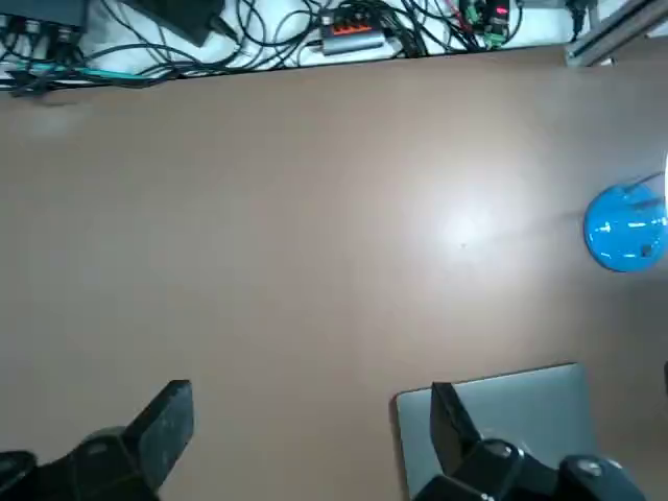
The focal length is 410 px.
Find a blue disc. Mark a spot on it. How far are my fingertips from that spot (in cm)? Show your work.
Where the fingertips would meet: at (314, 387), depth ≈ 15.6 cm
Blue disc: at (624, 218), depth ≈ 62.6 cm
Forward = object depth - fingertip depth = 62.6 - 15.6 = 47.0 cm
Right of the fingertips ≈ 45.9 cm
Down from the fingertips ≈ -10.9 cm
Straight-line distance = √(forward² + right² + down²) = √(47.0² + 45.9² + (-10.9)²) = 66.6 cm
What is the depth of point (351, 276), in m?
0.619
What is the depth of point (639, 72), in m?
0.640
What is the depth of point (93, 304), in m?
0.599
